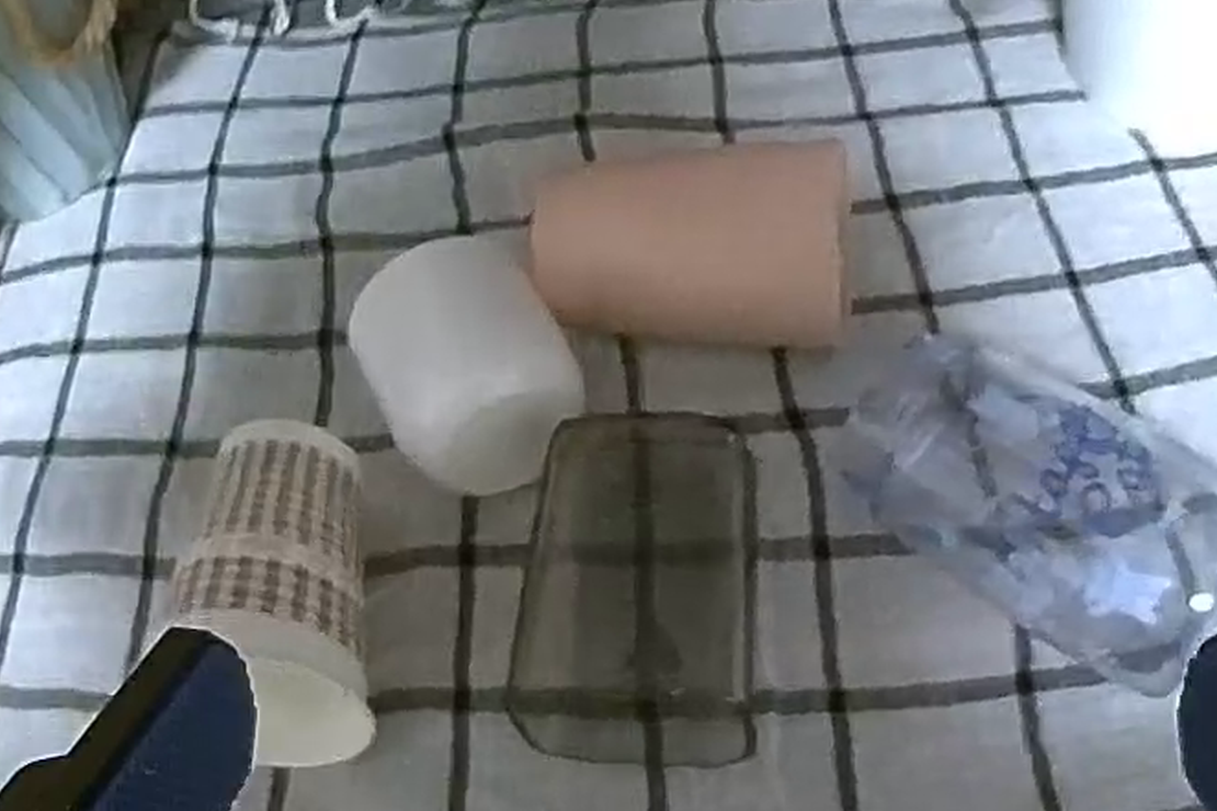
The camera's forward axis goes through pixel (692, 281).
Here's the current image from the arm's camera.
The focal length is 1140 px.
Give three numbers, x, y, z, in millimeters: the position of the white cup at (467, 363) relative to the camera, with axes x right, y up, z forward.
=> [-75, -16, 342]
